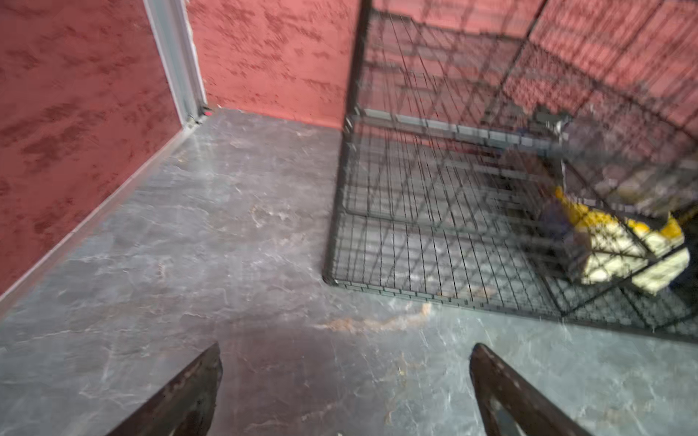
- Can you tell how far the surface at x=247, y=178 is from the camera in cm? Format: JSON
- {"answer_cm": 29.6}
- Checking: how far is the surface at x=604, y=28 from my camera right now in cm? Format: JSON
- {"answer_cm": 32.7}
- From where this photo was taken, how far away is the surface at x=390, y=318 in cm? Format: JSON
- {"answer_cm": 20.8}
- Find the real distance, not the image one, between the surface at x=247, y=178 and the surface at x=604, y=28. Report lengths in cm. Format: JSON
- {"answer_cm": 49.0}
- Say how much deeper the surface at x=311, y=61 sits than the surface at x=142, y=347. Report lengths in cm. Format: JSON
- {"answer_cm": 20.9}
